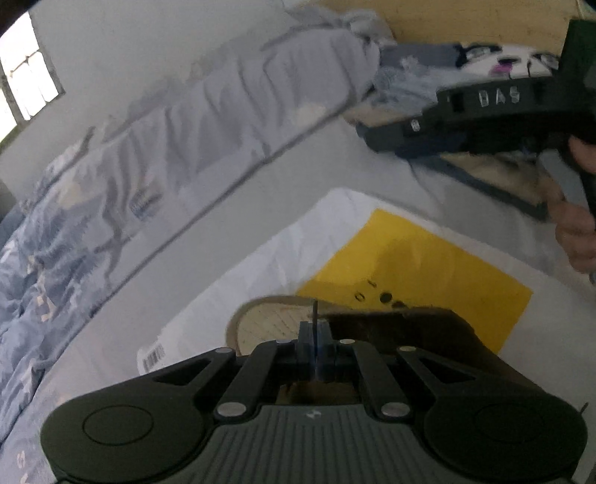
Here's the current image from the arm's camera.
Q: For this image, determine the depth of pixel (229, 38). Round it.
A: About 0.90 meters
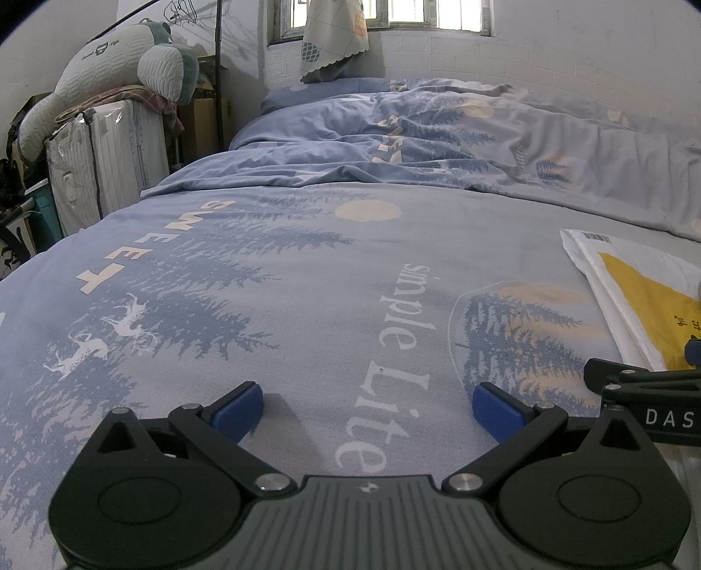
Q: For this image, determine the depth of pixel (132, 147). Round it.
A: About 0.71 meters
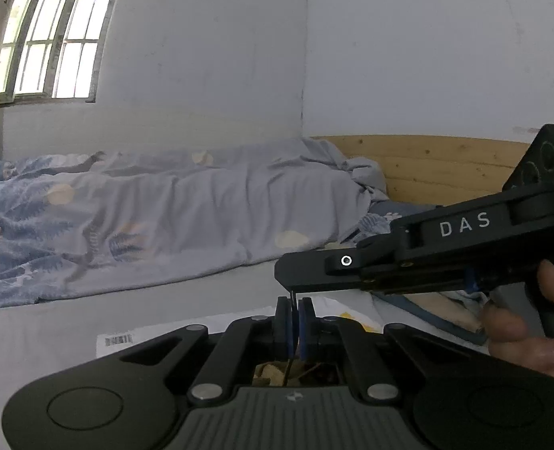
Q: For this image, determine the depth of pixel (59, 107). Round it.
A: About 0.95 meters
